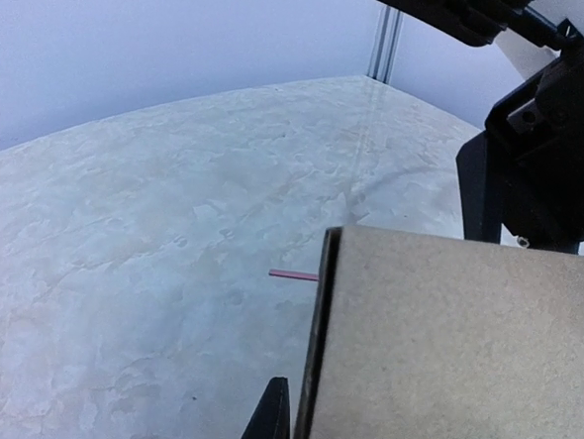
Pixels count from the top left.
### Estimate the camera's range to point x=218, y=202. Measure in metres. A rough figure will do.
The camera sees point x=218, y=202 at a depth of 0.23 m.

### From where this photo was taken, how far away is point x=379, y=174, in metres? A rough figure will do.
In camera coordinates, point x=379, y=174 has a depth of 0.29 m.

### What's the range from the camera to point x=400, y=215, in metres? A rough figure will do.
The camera is separated from point x=400, y=215 by 0.24 m.

### What is the distance between the camera and point x=382, y=290, in metres? A rough figure will do.
Point x=382, y=290 has a depth from the camera of 0.06 m.

### So how far away from us is point x=295, y=312 in this picture, in metres? A rough figure will do.
The distance between the lens and point x=295, y=312 is 0.17 m.

### Along the viewing direction, how far away is point x=194, y=402, in metres? A rough figure will do.
The photo places point x=194, y=402 at a depth of 0.13 m.

### Guess how far point x=35, y=324 is from the lens. Measure in metres. A rough figure will do.
The z-distance from the camera to point x=35, y=324 is 0.14 m.

